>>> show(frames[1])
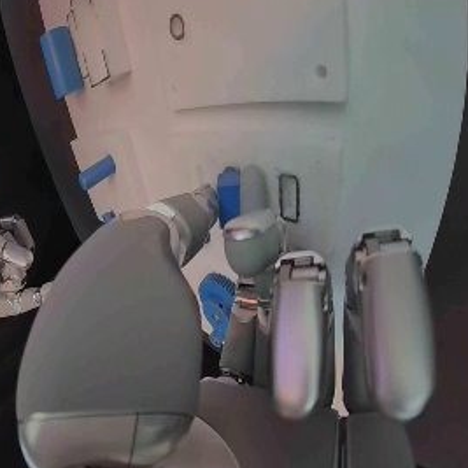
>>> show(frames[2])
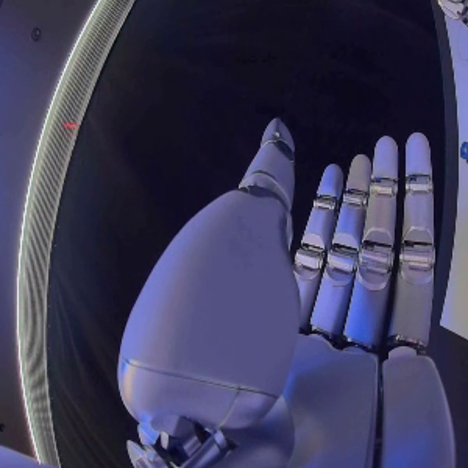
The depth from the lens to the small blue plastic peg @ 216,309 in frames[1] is 22 cm.
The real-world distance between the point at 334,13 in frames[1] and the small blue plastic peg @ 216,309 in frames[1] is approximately 20 cm.
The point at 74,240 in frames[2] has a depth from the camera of 85 cm.
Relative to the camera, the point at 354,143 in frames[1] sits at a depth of 10 cm.
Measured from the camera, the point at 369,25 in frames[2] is 47 cm away.
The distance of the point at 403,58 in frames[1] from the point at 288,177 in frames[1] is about 7 cm.
